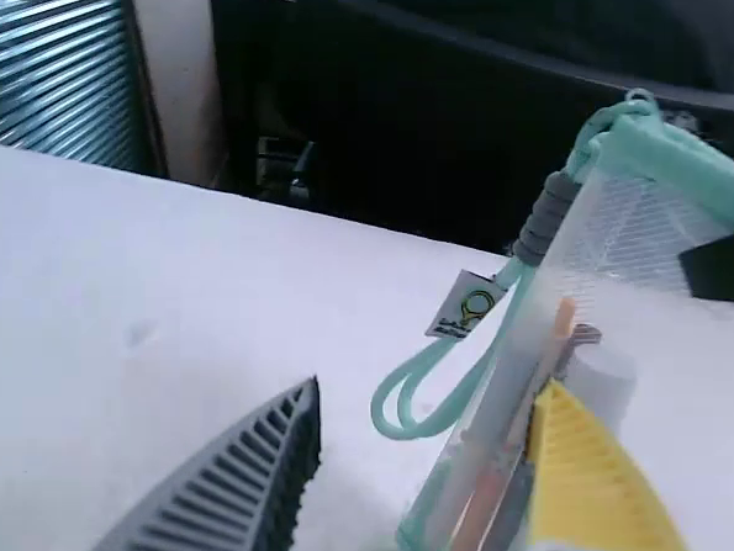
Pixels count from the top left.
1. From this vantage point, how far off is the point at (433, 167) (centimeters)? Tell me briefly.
Estimated at 66.4 cm.
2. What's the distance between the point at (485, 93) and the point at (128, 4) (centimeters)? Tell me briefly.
Estimated: 66.8 cm.
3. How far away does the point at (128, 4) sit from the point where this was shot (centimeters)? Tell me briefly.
About 91.9 cm from the camera.
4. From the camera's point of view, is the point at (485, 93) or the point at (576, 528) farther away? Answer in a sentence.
The point at (485, 93) is more distant.
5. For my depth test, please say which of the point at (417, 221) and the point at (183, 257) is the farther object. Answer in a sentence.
The point at (417, 221) lies farther out.
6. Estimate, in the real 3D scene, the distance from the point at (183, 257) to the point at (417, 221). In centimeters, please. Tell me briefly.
Estimated: 36.7 cm.
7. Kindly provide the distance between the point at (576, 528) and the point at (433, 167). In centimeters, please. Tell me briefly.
Best guess: 60.4 cm.
